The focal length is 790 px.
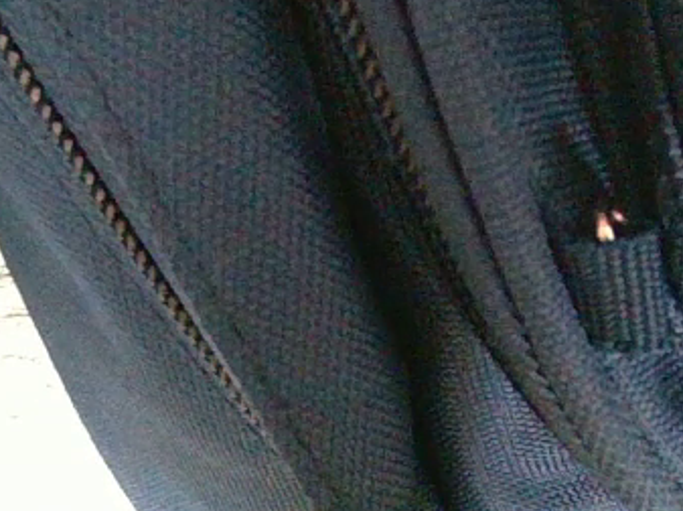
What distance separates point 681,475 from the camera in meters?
0.076

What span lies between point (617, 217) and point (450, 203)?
1.5 centimetres

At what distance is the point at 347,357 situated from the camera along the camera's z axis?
0.072 meters

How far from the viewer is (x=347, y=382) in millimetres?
72

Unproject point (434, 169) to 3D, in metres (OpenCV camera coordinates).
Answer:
(0.008, -0.007, 0.066)

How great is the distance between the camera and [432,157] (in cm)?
6.6

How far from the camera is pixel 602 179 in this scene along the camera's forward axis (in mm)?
69

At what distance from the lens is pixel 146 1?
0.209 feet

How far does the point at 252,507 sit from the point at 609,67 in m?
0.067

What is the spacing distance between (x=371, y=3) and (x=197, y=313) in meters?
0.030

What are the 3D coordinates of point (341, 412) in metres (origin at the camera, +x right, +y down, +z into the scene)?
(0.000, 0.014, 0.072)

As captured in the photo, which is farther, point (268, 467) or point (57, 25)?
point (268, 467)

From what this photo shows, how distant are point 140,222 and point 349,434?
2.7cm

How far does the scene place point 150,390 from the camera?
0.094 metres

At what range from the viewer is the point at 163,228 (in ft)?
0.223

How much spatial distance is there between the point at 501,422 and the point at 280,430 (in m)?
0.023

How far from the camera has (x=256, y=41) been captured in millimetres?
66

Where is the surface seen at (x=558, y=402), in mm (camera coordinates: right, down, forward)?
(20, 14, 72)

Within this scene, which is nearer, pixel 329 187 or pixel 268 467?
pixel 329 187
